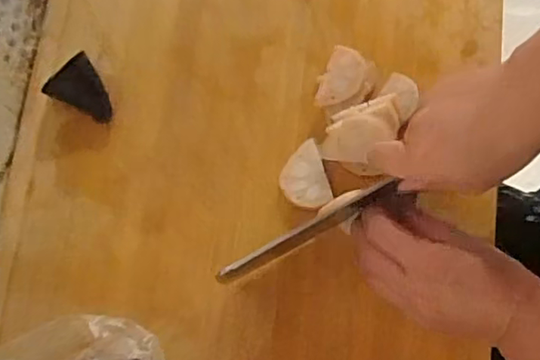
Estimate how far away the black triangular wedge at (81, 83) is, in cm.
45.4
